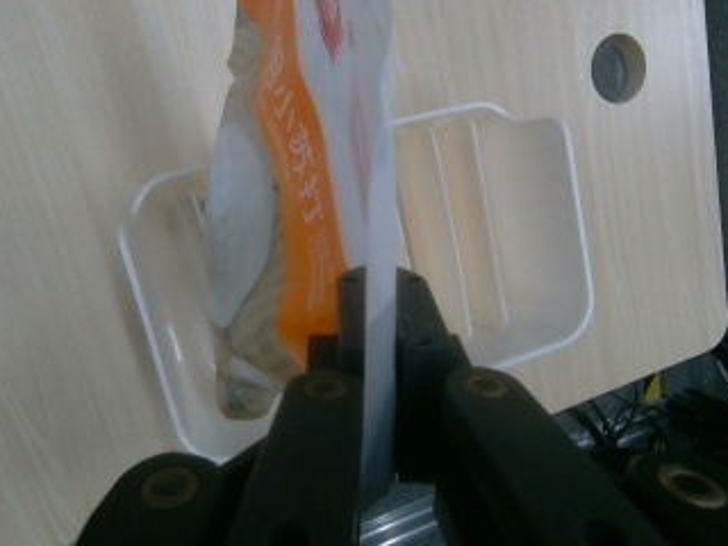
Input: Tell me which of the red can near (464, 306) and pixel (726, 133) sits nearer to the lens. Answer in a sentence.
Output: I'd need a view that shows the red can, and this one doesn't.
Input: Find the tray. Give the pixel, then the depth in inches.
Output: (522, 214), 12.1 inches
